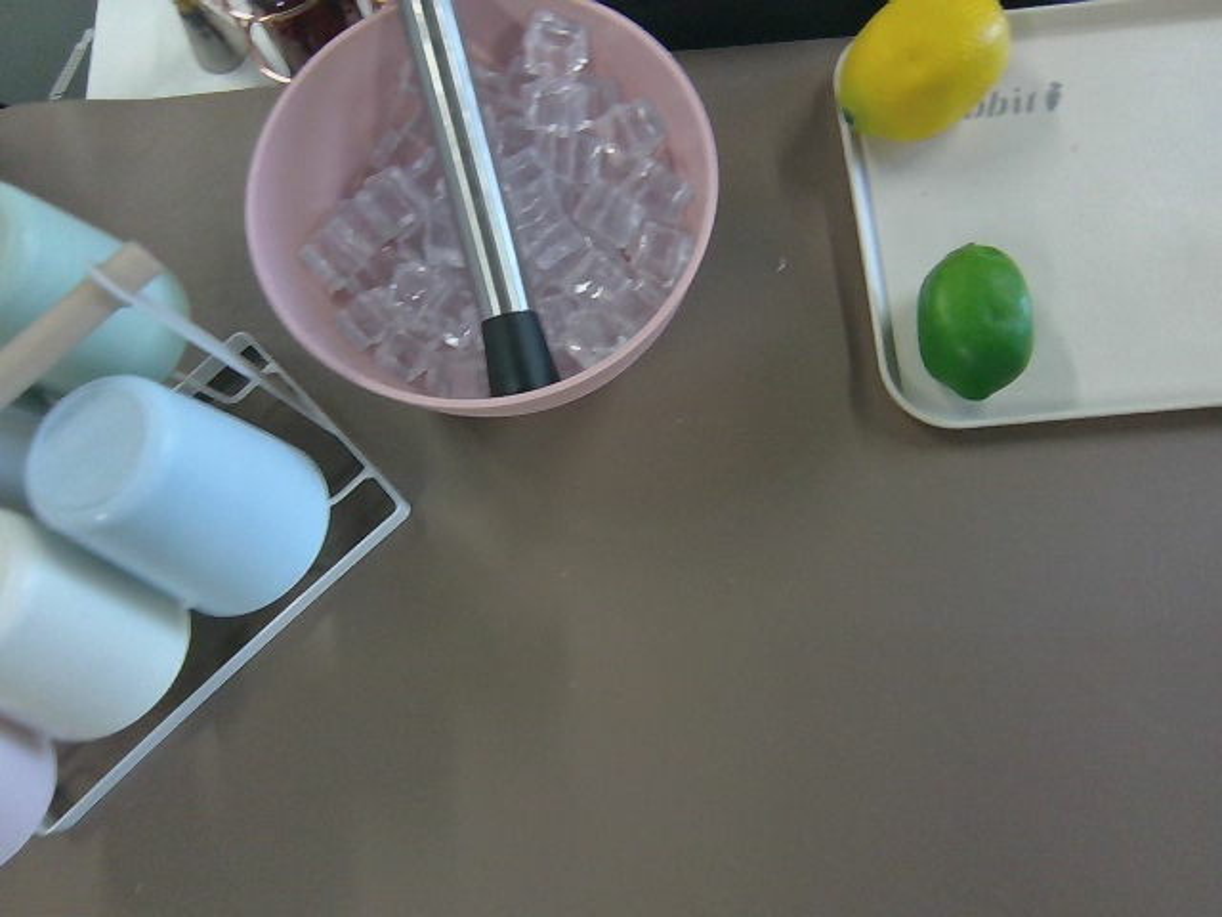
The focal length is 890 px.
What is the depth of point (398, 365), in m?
0.403
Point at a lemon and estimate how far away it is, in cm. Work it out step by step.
Position in the image: (927, 58)
Edge pixels: (842, 70), (1003, 70)
Size in pixels = 1003 − 842 = 161 px
True size ≈ 7.6 cm
Distance from the camera = focal length × true size / size in pixels = 890 × 7.6 / 161 = 42.0 cm
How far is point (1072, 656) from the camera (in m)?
0.395
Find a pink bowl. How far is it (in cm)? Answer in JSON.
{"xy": [325, 125], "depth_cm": 40.4}
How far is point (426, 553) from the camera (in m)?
0.432
